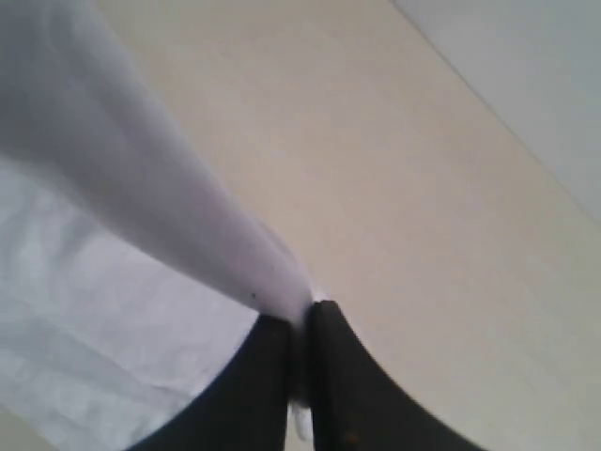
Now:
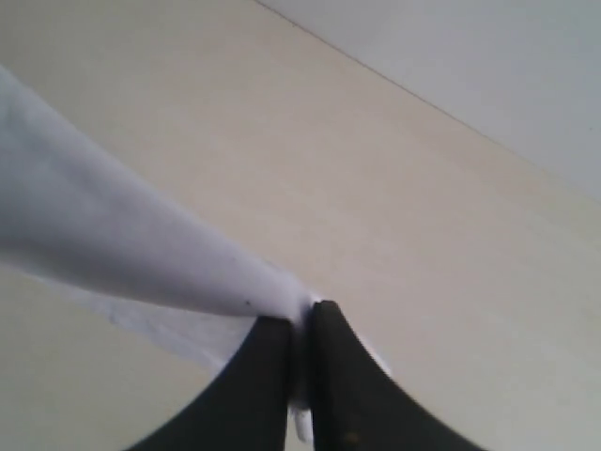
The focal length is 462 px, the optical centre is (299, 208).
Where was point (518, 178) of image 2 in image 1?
[542, 213]
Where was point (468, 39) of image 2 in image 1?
out of view
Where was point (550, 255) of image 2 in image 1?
[558, 343]
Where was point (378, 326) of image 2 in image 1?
hidden
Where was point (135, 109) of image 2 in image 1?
out of view
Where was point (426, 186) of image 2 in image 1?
[403, 200]
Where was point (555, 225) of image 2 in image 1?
[575, 296]
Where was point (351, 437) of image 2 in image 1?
on the gripper
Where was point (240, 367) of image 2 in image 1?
on the gripper
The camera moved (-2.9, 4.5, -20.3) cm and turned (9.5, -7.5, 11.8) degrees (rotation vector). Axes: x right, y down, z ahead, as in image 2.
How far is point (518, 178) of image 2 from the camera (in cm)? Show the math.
Match in image 1: (542, 213)
Lens distortion: small
With the camera's turn undone = (542, 213) rotated by (-9.5, 7.5, -11.8) degrees = (631, 232)
Parallax in x = 631 - 518 = 113 px
Pixels from centre = 631 - 299 = 332 px
Depth = (focal length * move right - pixels from centre * move ahead) / parallax = (462 * (-2.9) - 332 * (-20.3)) / 113 = (-1339.8 - (-6739.6)) / 113 = 5399.8 / 113 = 47.8 cm
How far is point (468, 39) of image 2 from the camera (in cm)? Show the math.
Match in image 1: out of view, so can't triangulate
Depth ~ 39.9 cm
